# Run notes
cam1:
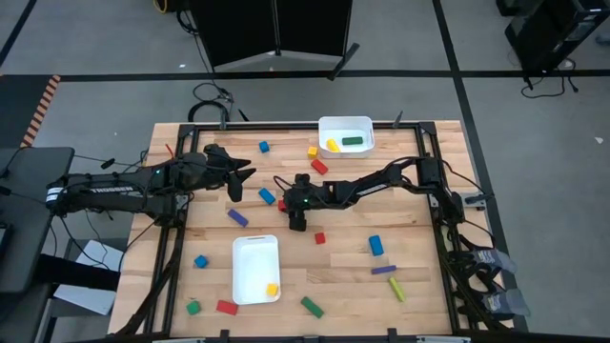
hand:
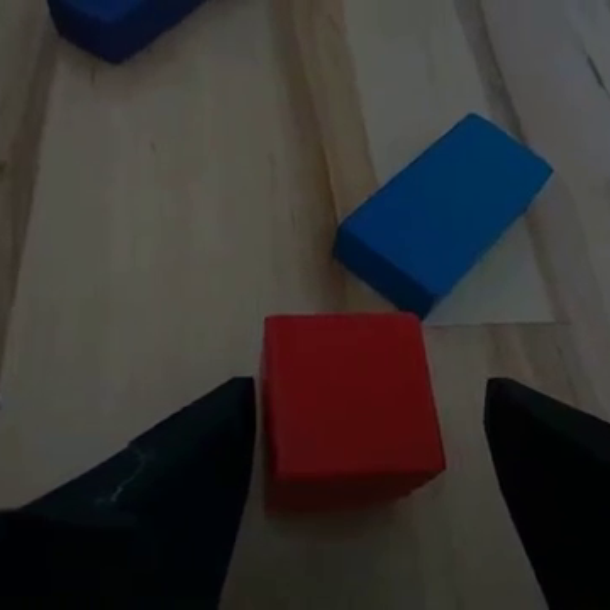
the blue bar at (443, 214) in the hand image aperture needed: 3.1 cm.
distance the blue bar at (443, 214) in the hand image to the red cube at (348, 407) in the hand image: 6.8 cm.
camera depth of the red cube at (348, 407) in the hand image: 9.3 cm.
